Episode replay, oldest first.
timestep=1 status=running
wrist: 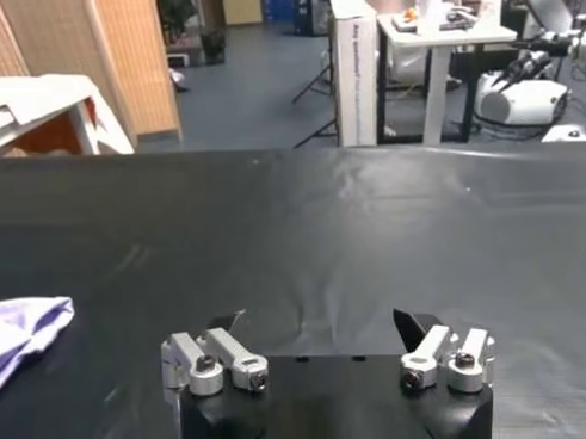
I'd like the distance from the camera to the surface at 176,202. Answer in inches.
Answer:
The camera is 19.5 inches from the surface at 176,202.
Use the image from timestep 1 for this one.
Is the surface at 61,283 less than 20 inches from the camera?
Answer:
yep
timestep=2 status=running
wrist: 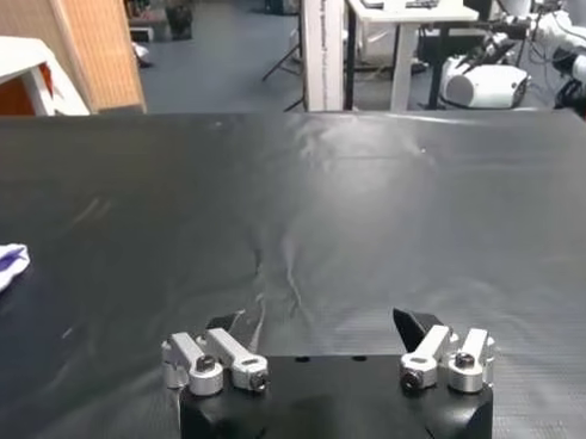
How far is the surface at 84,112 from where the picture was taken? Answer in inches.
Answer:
Looks like 49.0 inches.
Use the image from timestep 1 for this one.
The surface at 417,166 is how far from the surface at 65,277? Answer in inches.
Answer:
Looks like 16.9 inches.
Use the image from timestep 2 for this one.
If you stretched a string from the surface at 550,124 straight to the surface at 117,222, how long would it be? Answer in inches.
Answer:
~22.2 inches
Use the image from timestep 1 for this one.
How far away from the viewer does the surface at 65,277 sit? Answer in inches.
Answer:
About 15.5 inches.
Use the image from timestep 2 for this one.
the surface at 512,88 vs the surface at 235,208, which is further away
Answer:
The surface at 512,88 lies farther out.
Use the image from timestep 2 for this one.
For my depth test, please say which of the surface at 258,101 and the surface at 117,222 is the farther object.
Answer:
The surface at 258,101 is further.
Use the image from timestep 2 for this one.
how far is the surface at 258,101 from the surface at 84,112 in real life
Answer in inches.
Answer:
It's about 69.1 inches.
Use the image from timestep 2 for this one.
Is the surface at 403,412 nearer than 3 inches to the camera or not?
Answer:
nope
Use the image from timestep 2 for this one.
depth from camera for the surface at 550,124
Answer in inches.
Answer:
Around 21.0 inches.
